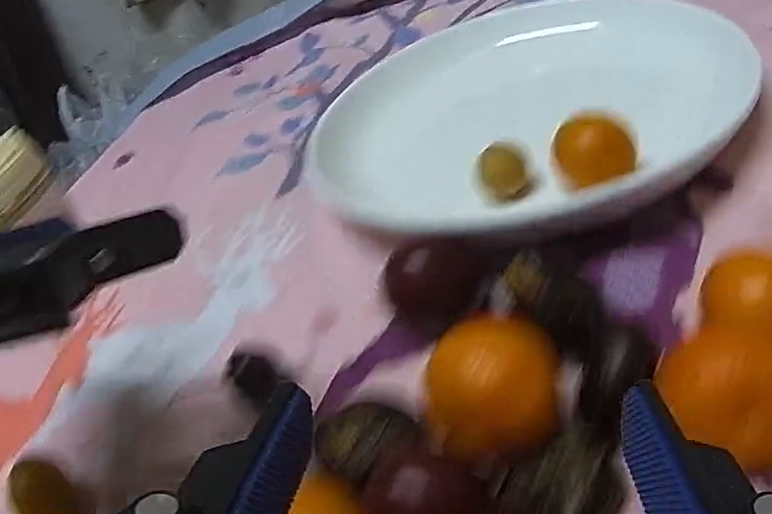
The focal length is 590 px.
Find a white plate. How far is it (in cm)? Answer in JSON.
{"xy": [398, 144], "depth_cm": 36.0}
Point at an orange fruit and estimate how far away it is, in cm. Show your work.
Pixel: (489, 382)
Opposite edges: (491, 315), (491, 455)
Size in the image = 455 − 315 = 140 px
Physical size ≈ 4.1 cm
Depth = focal length × physical size / size in the image = 590 × 4.1 / 140 = 17.3 cm
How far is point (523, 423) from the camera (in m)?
0.16
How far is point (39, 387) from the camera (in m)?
0.29
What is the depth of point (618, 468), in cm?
16.4
